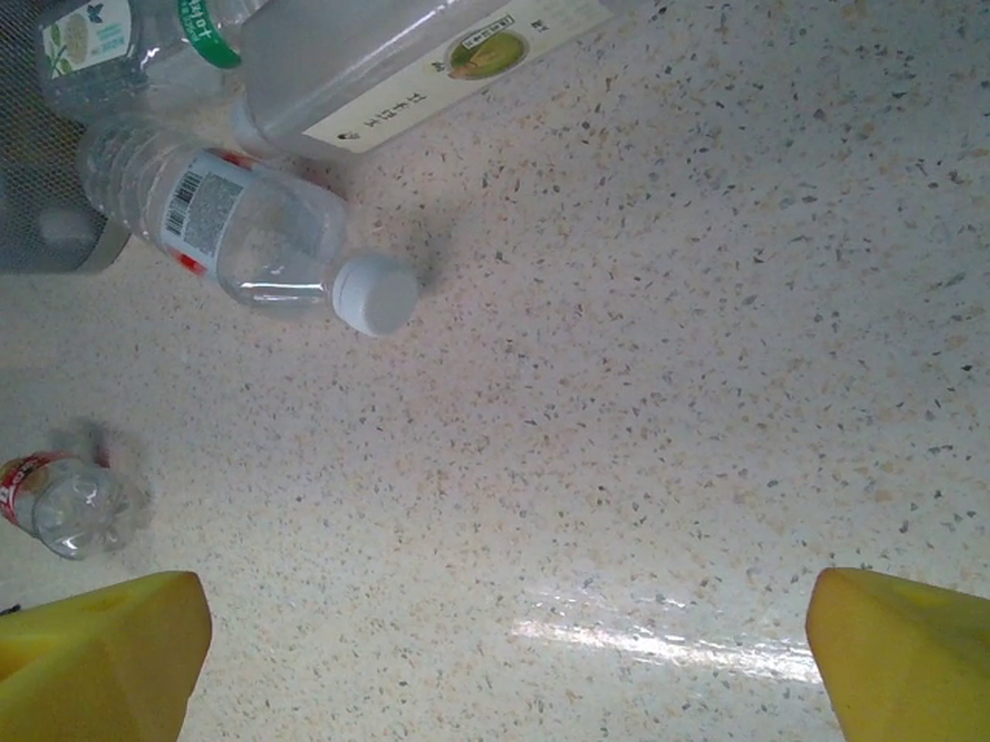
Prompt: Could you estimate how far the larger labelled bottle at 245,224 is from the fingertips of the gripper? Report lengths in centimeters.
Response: My estimate: 20.8 cm.

